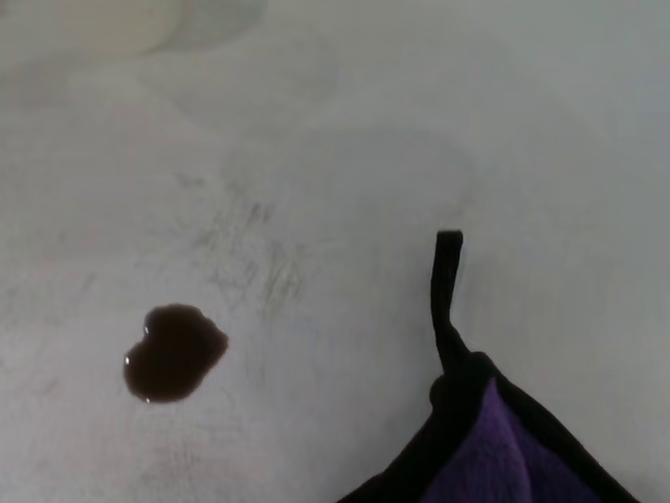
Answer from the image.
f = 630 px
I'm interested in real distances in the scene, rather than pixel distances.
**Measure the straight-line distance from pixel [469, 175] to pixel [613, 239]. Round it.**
6 centimetres

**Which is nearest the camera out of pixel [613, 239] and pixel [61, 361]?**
The nearer one is pixel [61, 361].

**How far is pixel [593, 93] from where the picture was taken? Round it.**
Pixel [593, 93] sits about 30 centimetres away.

